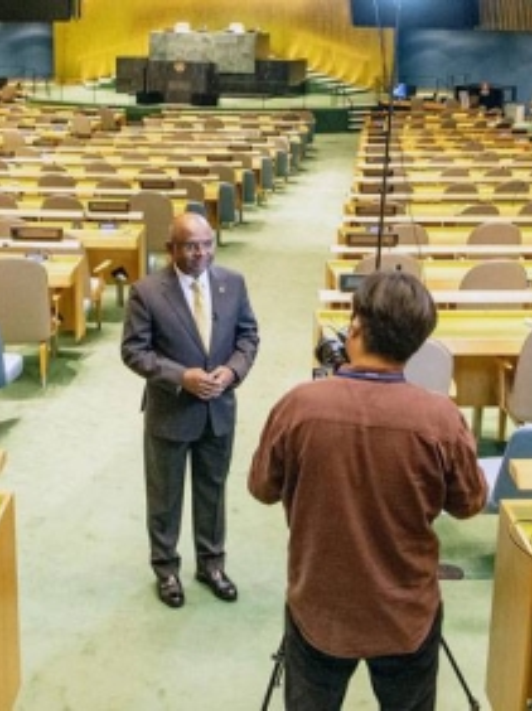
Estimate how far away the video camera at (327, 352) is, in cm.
381.1
